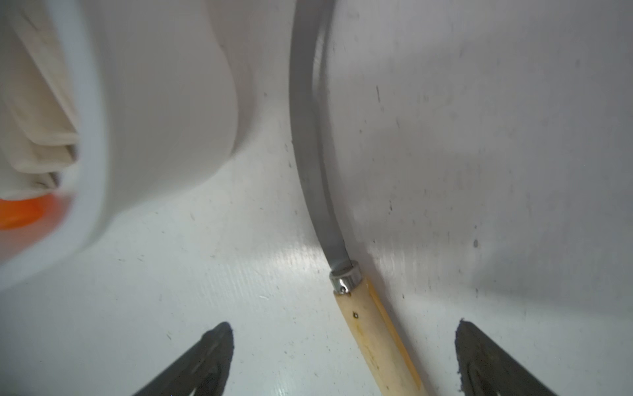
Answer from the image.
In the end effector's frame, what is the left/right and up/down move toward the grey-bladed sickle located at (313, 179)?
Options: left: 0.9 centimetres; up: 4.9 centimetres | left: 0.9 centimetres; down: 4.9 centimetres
left: 0.9 centimetres; up: 4.9 centimetres
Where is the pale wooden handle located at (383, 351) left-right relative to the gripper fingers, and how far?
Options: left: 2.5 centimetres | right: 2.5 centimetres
right: 2.5 centimetres
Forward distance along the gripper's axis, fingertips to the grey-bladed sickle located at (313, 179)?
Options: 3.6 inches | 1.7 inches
1.7 inches
